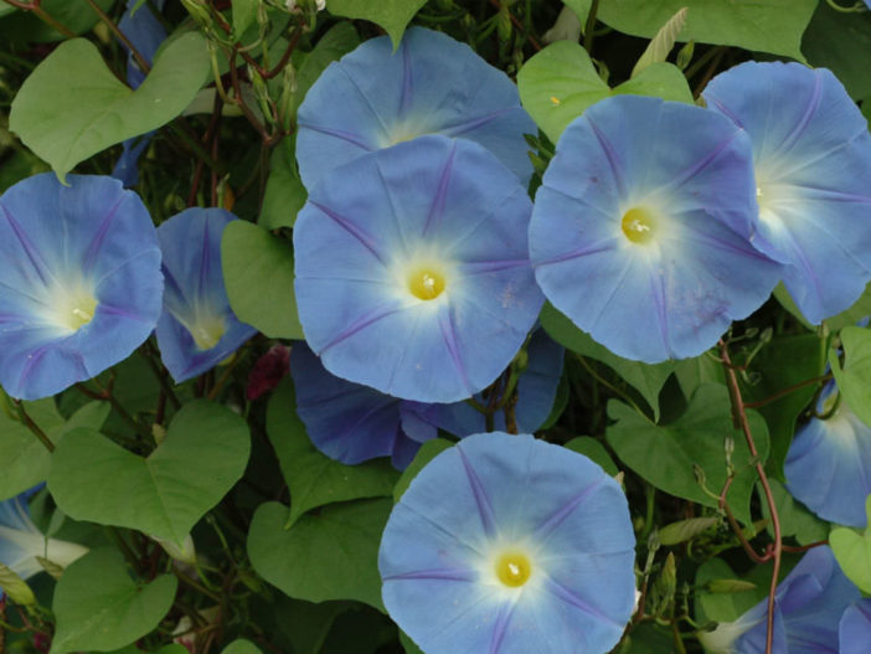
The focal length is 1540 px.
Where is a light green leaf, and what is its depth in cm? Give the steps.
Location: (101, 99)
Opposite edges: (9, 127), (207, 65)
Apparent span = √((207 − 9)² + (127 − 65)²) = 207 px
Actual span ≈ 6.8 cm
Distance = focal length × actual span ÷ apparent span = 1540 × 6.8 ÷ 207 = 50.6 cm
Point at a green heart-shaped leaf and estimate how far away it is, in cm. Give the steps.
Location: (155, 475)
Opposite edges: (53, 495), (250, 448)
Apparent span = √((250 − 53)² + (495 − 448)²) = 203 px
Actual span ≈ 6.6 cm
Distance = focal length × actual span ÷ apparent span = 1540 × 6.6 ÷ 203 = 50.1 cm
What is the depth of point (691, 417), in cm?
53.8
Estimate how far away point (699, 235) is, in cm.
46.9
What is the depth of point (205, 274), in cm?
53.8
